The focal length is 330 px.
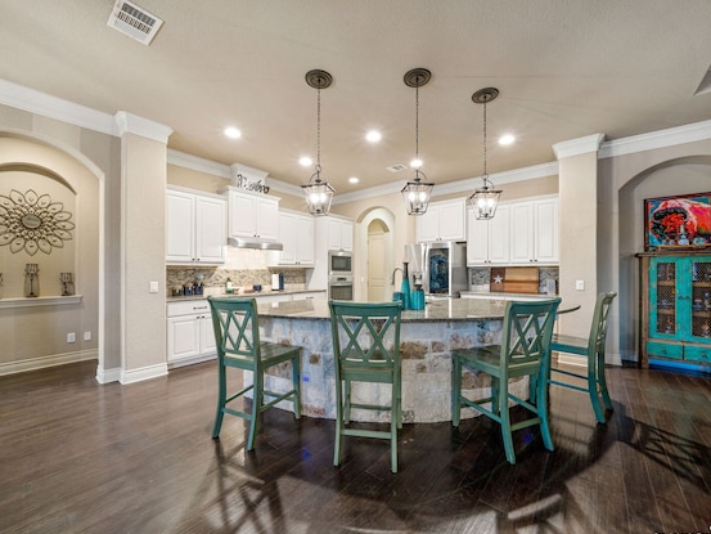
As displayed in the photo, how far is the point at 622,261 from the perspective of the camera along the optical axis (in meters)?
4.52

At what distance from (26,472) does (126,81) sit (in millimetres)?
3066

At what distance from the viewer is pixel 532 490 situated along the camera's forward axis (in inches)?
71.0

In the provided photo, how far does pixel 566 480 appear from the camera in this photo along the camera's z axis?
189cm

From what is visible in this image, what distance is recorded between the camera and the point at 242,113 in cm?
351

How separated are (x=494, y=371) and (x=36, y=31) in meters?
3.98

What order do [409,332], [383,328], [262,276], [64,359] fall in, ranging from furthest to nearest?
1. [262,276]
2. [64,359]
3. [409,332]
4. [383,328]

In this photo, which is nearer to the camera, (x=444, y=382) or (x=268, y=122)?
(x=444, y=382)

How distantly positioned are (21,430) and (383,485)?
277cm

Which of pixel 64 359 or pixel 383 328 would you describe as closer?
pixel 383 328

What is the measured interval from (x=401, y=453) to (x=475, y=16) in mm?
2922

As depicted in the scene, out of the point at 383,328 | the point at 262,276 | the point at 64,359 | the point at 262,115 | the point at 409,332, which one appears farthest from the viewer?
the point at 262,276

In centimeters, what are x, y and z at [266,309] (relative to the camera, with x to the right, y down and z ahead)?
(-77, 37, 283)

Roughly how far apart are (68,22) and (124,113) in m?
1.34

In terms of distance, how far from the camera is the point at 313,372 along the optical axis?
8.87ft

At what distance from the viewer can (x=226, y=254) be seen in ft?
17.0

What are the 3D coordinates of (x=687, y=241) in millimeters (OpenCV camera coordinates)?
(4139, -323, 4142)

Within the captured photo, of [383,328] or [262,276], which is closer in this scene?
[383,328]

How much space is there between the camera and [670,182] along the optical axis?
14.1ft

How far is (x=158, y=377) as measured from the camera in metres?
3.75

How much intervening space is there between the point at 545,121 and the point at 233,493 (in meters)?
4.45

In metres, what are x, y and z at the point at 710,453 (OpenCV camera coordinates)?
(2.30, 1.21, 2.16)

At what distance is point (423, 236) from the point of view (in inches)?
235
